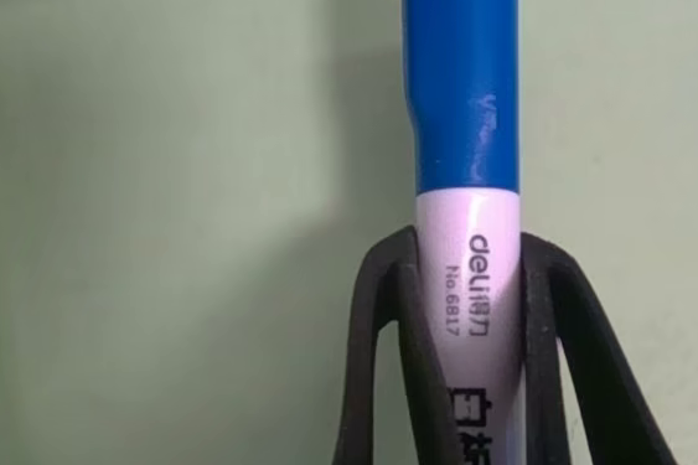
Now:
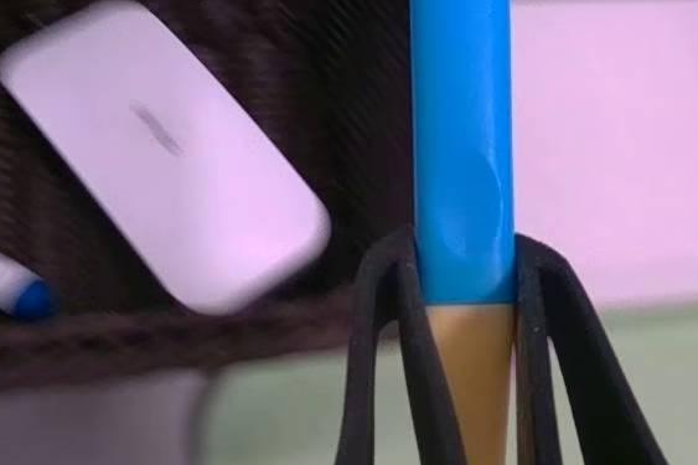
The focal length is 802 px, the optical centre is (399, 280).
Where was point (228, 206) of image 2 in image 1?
out of view
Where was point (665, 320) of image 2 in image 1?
out of view
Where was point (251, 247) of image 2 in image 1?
out of view
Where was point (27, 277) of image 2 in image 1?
out of view
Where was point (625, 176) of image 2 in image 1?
out of view
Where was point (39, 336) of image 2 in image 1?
out of view
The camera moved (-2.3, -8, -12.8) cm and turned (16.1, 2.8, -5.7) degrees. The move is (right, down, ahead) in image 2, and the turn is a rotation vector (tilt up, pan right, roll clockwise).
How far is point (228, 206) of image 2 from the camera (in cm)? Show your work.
Match in image 1: out of view, so can't triangulate
Depth by eye ≈ 26.8 cm
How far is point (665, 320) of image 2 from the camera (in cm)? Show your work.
Match in image 1: out of view, so can't triangulate
Depth by eye ≈ 31.7 cm
